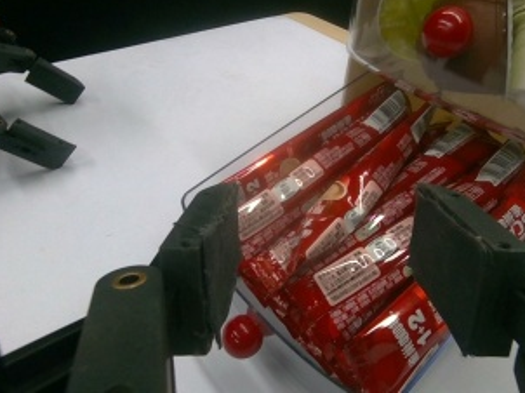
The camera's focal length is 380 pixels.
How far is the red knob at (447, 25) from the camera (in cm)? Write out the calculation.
Real size ≈ 1.7 cm
Edge pixels: (447, 6), (447, 56)
Size in the image = 56 - 6 = 50 px
Distance = focal length * real size / size in the image = 380 * 1.7 / 50 = 12.9 cm
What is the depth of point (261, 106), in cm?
35.6
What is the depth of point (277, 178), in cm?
19.2
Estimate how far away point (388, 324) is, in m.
0.13
